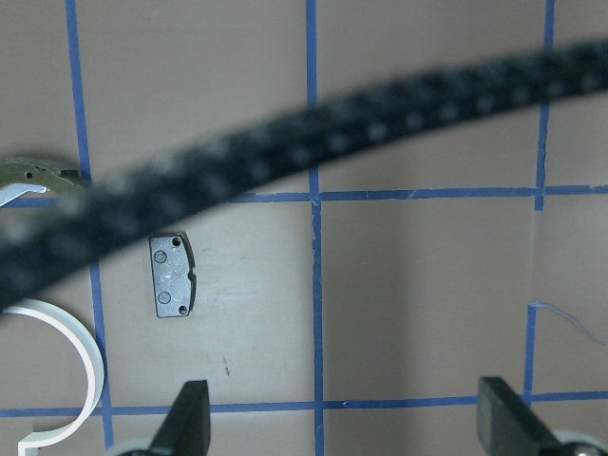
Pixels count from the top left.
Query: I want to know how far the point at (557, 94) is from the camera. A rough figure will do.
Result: 17 cm
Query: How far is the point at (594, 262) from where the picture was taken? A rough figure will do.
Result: 49 cm
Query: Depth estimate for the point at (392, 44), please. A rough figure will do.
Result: 45 cm
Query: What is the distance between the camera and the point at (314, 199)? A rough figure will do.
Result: 47 cm
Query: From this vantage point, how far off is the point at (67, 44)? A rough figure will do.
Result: 44 cm
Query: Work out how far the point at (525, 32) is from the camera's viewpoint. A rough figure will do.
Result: 45 cm
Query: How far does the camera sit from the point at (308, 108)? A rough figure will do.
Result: 46 cm
